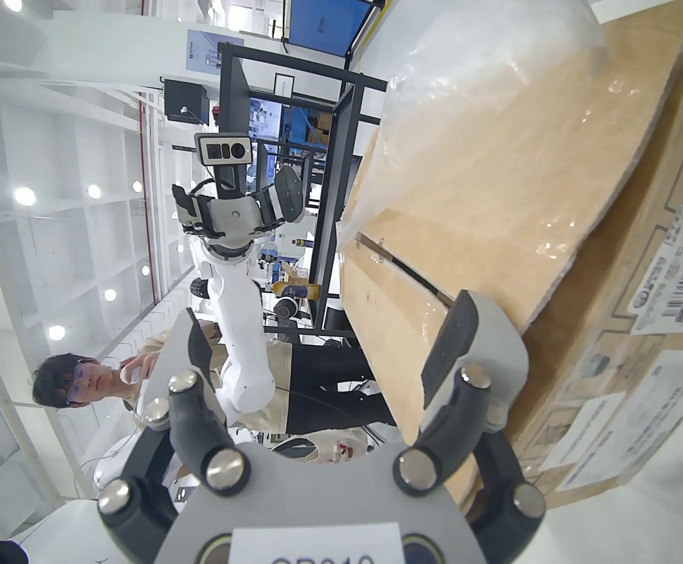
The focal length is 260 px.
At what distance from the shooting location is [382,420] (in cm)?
107.0

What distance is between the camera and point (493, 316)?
83mm

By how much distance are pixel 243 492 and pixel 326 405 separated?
99.9 cm

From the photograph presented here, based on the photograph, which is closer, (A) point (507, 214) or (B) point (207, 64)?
(A) point (507, 214)

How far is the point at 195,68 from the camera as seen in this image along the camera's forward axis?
3.097 m

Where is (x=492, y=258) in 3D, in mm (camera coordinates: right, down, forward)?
(67, -10, 107)

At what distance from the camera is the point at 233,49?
1.848 ft

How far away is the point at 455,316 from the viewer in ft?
0.306

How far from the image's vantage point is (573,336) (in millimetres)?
92

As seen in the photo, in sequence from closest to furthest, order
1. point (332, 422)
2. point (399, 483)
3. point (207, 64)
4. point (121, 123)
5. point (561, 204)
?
point (399, 483) < point (561, 204) < point (332, 422) < point (207, 64) < point (121, 123)

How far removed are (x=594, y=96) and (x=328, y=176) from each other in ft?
3.164

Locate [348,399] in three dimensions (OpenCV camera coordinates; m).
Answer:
(0.054, 0.457, 1.021)

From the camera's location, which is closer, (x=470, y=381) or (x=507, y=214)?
(x=470, y=381)

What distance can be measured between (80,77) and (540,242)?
5155 mm

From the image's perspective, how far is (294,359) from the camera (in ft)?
3.299

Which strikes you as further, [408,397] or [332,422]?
[332,422]

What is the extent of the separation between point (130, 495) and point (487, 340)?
0.340ft

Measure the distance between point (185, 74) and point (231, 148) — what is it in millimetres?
4182

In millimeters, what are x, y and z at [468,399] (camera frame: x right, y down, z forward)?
(36, 31, 68)

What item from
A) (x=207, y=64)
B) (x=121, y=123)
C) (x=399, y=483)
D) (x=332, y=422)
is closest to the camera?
(x=399, y=483)

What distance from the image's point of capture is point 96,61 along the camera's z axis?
289.9 centimetres

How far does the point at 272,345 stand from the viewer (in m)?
1.014
